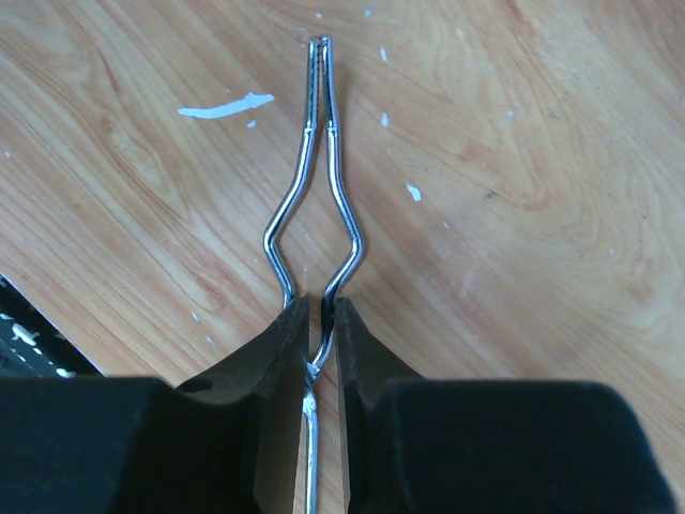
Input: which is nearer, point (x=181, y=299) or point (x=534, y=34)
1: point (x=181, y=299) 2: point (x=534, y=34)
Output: 2
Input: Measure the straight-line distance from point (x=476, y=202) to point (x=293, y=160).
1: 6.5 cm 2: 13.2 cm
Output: 1
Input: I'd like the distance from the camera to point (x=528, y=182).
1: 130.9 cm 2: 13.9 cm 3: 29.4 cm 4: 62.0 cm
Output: 2
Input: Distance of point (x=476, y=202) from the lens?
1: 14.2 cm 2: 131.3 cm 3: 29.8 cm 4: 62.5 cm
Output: 1
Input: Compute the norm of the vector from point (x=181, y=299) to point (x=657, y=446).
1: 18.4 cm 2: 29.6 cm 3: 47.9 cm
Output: 1
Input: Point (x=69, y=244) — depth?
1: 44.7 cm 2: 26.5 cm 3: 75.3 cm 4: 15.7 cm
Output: 4
